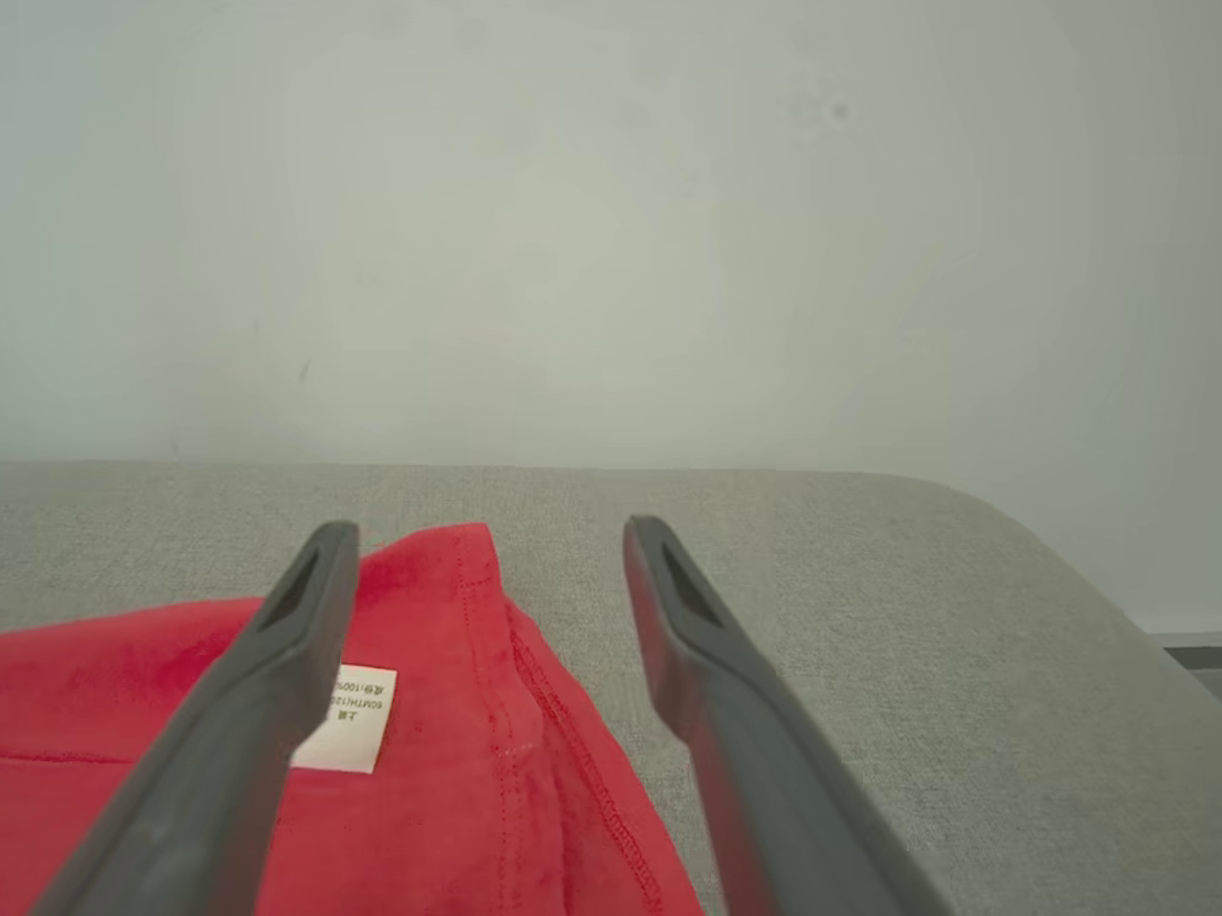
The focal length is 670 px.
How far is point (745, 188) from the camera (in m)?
0.47
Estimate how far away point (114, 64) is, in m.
0.42
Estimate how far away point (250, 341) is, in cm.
52.0
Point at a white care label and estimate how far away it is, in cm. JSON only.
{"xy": [343, 746], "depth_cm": 20.6}
